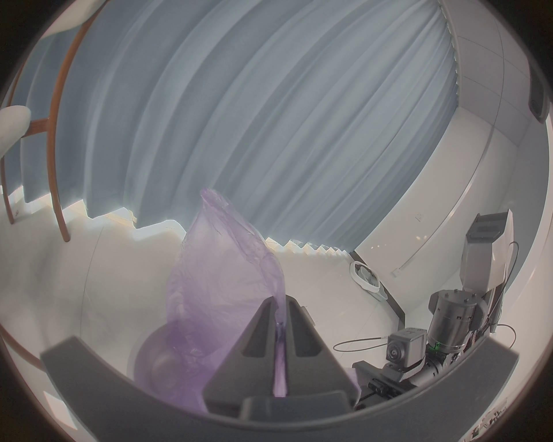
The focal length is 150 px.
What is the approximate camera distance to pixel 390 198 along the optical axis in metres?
1.25

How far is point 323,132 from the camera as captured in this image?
22.54 inches

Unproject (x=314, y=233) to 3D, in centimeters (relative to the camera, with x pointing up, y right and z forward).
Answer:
(-7.7, 25.9, 100.9)

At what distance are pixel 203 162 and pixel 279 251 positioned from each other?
755 millimetres

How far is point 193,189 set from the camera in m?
0.49

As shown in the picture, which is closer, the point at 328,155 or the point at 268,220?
the point at 328,155

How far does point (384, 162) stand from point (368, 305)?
1.14 m

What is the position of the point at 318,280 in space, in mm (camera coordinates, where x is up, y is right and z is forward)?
(-418, 302, 1012)

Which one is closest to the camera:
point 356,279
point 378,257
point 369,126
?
point 369,126

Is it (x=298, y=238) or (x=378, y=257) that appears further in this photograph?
(x=378, y=257)

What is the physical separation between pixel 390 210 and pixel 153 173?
199.4 cm

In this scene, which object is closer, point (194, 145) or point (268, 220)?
point (194, 145)

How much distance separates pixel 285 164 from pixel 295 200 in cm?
19.9

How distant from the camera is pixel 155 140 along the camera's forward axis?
0.29 metres

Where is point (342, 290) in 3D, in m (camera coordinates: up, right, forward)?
(-0.536, 0.515, 1.049)

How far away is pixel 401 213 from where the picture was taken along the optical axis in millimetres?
1396

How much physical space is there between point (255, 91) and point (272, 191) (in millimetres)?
394

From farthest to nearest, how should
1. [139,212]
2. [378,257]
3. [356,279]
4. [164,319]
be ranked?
[378,257]
[356,279]
[139,212]
[164,319]

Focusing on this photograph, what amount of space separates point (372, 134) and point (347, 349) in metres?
1.18

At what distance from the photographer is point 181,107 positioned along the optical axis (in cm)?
28.7

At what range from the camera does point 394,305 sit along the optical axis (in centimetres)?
125.5

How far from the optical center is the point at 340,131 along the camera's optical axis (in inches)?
22.39

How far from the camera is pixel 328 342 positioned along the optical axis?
620 millimetres
